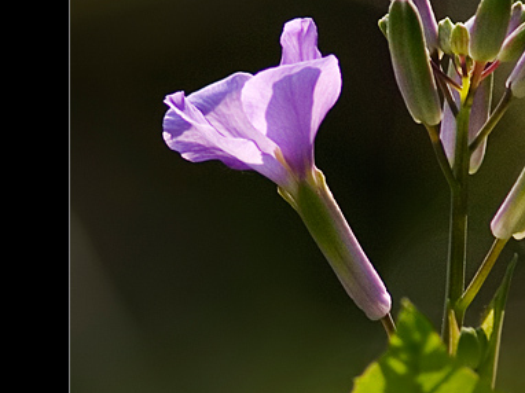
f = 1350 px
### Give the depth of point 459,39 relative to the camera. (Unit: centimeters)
Approx. 13.5 centimeters.

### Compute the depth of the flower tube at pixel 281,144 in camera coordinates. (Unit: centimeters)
Approx. 13.6 centimeters.

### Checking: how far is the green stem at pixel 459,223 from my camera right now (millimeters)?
Approx. 128 millimeters.

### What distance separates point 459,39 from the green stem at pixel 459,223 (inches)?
Approx. 0.8 inches.

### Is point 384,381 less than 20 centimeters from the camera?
Yes.

